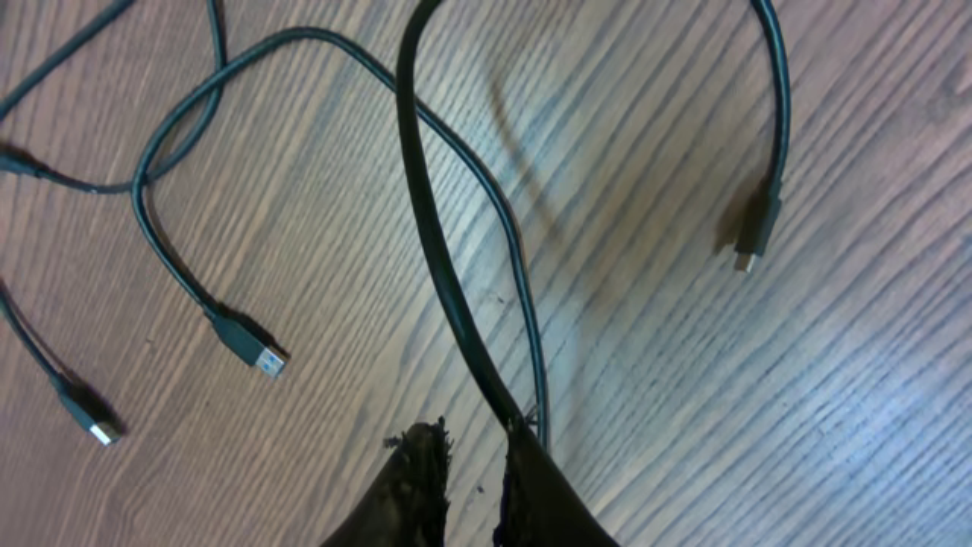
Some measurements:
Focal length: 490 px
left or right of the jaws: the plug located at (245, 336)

Hmm, left.

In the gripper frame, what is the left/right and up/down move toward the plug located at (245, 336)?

The gripper should go 11.8 cm to the left and 6.0 cm down.

